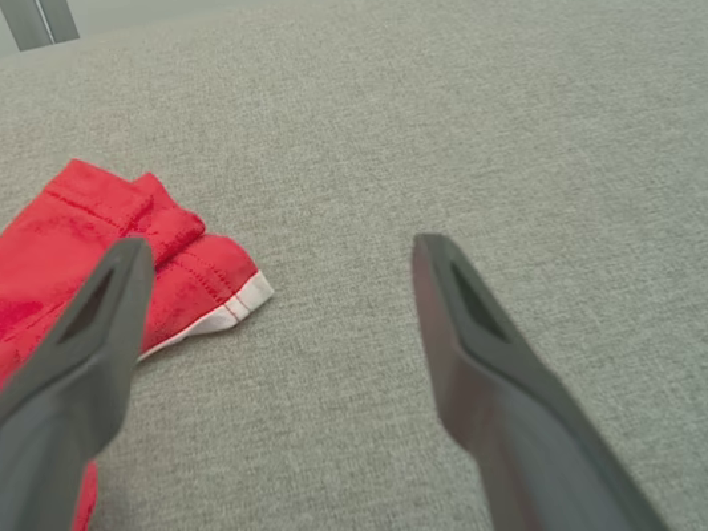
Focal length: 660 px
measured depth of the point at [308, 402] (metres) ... 0.20
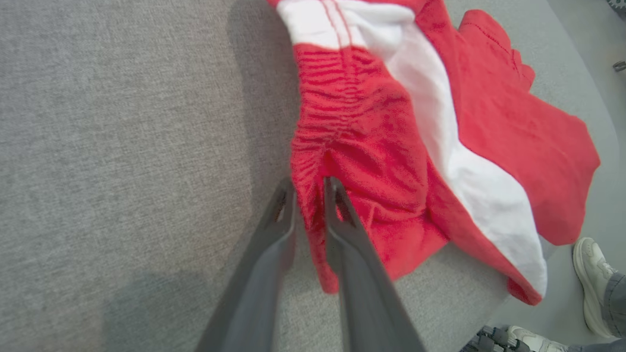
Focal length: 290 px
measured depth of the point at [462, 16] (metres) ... 0.27
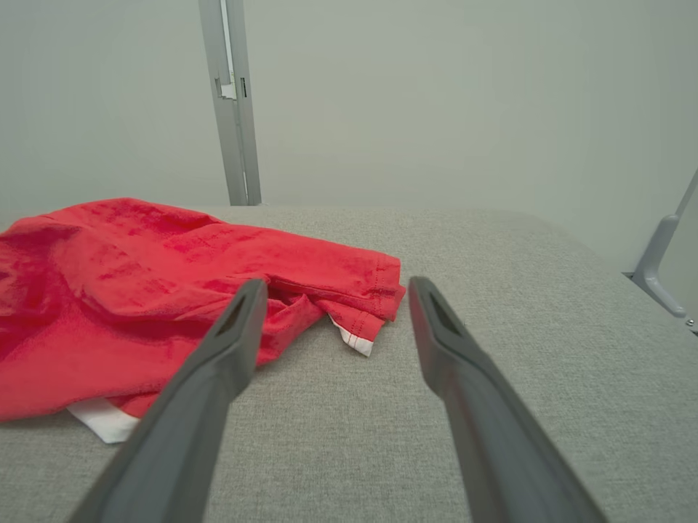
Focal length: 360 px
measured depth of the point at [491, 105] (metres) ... 0.72
